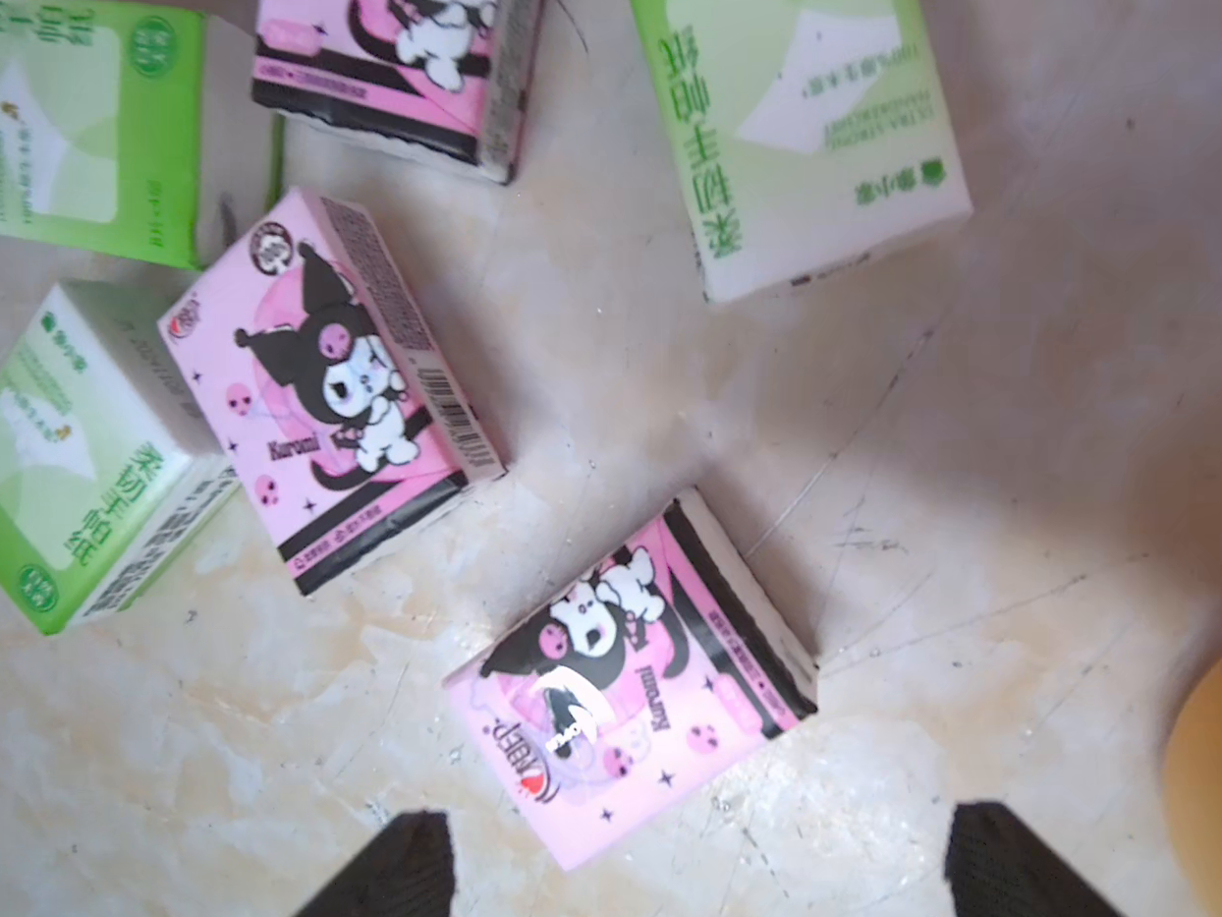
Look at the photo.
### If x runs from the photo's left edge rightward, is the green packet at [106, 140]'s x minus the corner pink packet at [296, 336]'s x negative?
yes

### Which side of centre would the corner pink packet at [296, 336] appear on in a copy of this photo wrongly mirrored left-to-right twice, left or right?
left

